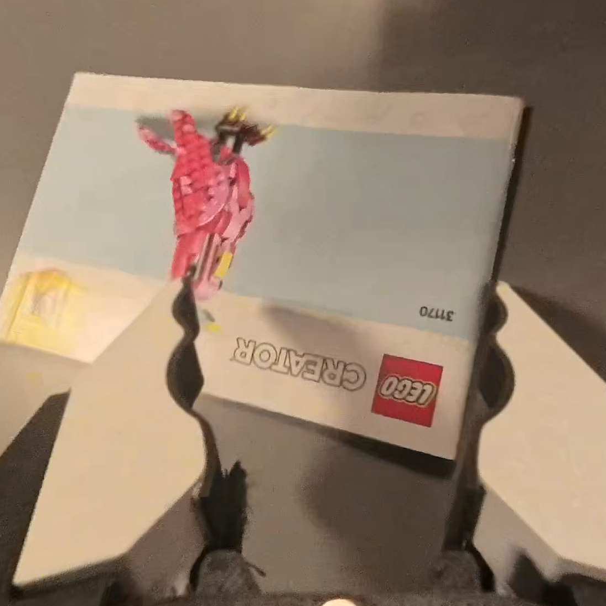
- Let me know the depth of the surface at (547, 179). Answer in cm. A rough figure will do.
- 15 cm.
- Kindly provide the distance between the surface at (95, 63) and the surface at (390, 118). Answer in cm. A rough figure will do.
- 14 cm.
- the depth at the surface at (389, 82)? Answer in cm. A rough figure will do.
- 18 cm.
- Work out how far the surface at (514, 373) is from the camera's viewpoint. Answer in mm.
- 89 mm.
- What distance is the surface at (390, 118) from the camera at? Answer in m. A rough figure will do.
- 0.17 m.
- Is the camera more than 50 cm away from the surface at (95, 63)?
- No.
